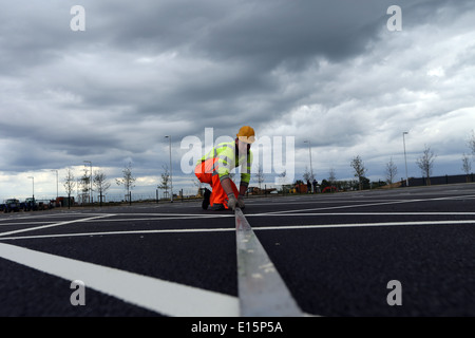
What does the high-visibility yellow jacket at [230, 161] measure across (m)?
0.540 metres wide.
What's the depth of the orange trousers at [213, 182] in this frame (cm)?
Looks like 481.3 centimetres.
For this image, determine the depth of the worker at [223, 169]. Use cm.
About 425.8 centimetres from the camera.
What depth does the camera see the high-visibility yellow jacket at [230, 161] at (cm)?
That's 445.0 centimetres.
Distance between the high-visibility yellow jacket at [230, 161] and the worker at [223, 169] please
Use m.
About 0.232 metres, straight-line.
